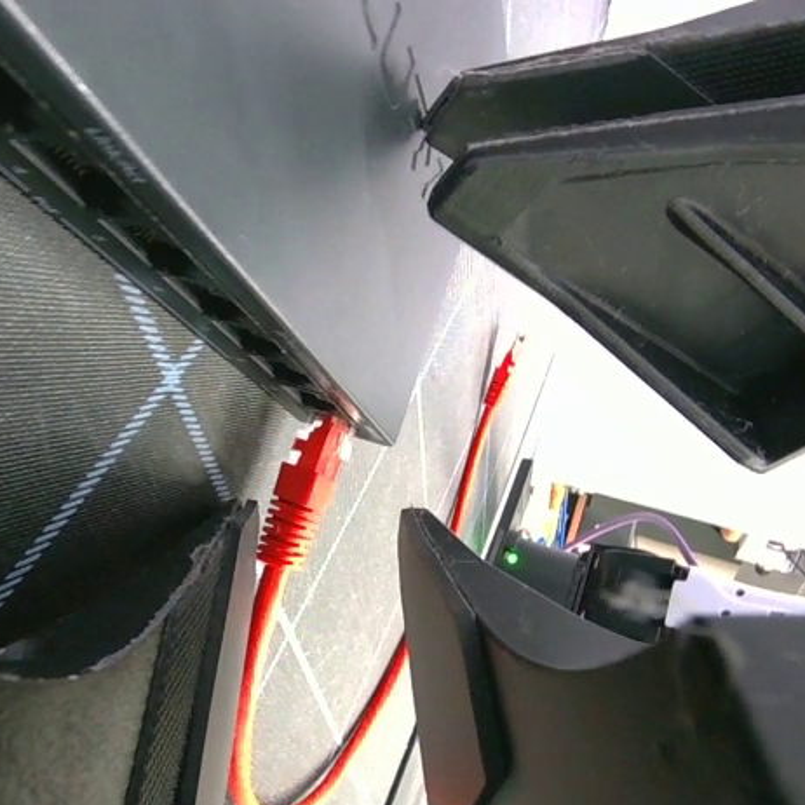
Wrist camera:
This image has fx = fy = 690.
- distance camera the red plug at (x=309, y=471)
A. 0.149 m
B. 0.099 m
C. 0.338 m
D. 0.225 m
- A
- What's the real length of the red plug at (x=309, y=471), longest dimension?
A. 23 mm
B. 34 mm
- B
